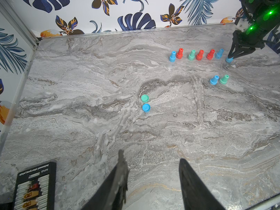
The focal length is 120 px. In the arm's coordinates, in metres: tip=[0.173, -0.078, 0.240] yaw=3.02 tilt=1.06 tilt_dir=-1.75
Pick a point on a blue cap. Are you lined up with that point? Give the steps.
Blue cap: pixel (146, 108)
Going straight down, the gripper lands at: (144, 176)
Gap right in the picture ≈ -0.001 m
Gap up in the picture ≈ 0.177 m
Picture right, in the arm's axes = (cos(yaw), sin(yaw)) = (cos(3.02), sin(3.02)) = (-0.993, 0.121)
Picture up, in the arm's axes = (-sin(yaw), cos(yaw)) = (-0.121, -0.993)
Move = gap right * picture right + gap up * picture up = -0.001 * (-0.993, 0.121) + 0.177 * (-0.121, -0.993) = (-0.020, -0.176) m
Goal = tip + move = (0.173, -0.078) + (-0.020, -0.176) = (0.153, -0.254) m
Length of the move = sqrt((-0.020)^2 + (-0.176)^2) = 0.177 m
Lined up (within 0.02 m)? 0.177 >= 0.02, so no
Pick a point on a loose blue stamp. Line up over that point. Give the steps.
Loose blue stamp: pixel (213, 80)
Going straight down, the gripper lands at: (144, 176)
Gap right in the picture ≈ 0.251 m
Gap up in the picture ≈ 0.288 m
Picture right, in the arm's axes = (cos(yaw), sin(yaw)) = (cos(3.02), sin(3.02)) = (-0.993, 0.121)
Picture up, in the arm's axes = (-sin(yaw), cos(yaw)) = (-0.121, -0.993)
Move = gap right * picture right + gap up * picture up = 0.251 * (-0.993, 0.121) + 0.288 * (-0.121, -0.993) = (-0.284, -0.256) m
Goal = tip + move = (0.173, -0.078) + (-0.284, -0.256) = (-0.111, -0.334) m
Length of the move = sqrt((-0.284)^2 + (-0.256)^2) = 0.382 m
Lined up before the move (within 0.02 m)? 0.382 >= 0.02, so no
